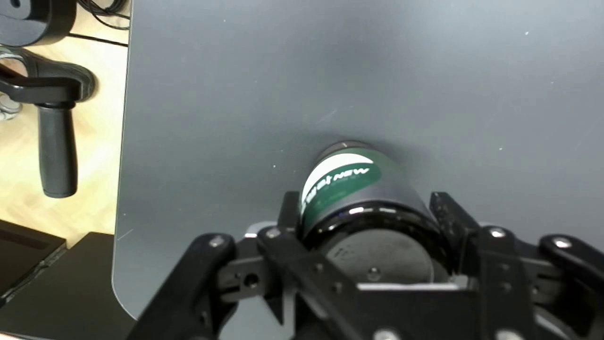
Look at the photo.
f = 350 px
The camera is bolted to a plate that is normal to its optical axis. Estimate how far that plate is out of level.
25°
